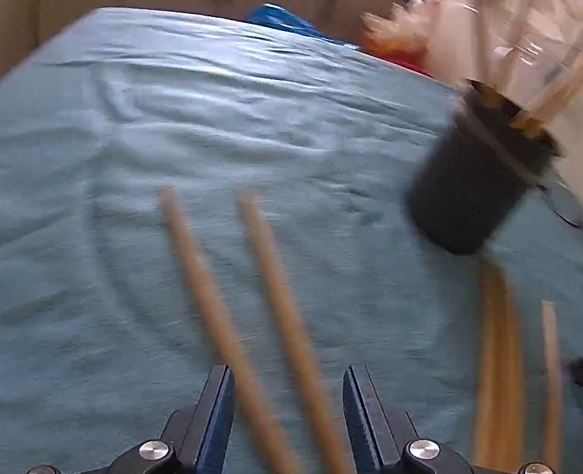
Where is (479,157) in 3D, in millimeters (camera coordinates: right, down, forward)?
(112, -50, 209)

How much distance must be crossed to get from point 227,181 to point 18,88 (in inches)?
8.58

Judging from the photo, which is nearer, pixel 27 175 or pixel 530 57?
pixel 27 175

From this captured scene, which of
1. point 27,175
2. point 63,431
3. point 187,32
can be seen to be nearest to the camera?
point 63,431

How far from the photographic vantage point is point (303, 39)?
498mm

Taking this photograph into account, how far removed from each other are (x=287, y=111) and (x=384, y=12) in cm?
124.7

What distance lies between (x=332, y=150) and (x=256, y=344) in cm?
18.2

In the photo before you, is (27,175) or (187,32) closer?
(27,175)

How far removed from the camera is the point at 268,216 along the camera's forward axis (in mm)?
224

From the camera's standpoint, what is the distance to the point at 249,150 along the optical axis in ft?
0.870

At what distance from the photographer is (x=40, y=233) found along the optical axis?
168 millimetres

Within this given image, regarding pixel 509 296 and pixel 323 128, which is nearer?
pixel 509 296

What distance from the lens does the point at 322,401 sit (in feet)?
0.499

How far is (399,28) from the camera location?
1079 mm

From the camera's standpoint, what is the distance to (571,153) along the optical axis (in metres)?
0.586

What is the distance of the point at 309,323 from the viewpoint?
0.592ft

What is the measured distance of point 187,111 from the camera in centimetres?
28.1

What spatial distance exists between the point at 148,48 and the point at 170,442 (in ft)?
1.296

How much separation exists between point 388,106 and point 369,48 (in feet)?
2.946

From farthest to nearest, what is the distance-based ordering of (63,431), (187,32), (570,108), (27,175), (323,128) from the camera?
(570,108) > (187,32) > (323,128) > (27,175) > (63,431)

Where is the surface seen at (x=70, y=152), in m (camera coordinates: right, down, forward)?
(-0.141, -0.058, 0.215)

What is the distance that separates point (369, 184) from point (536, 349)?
168mm

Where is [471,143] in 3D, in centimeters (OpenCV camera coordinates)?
(10.7, -5.8, 20.9)
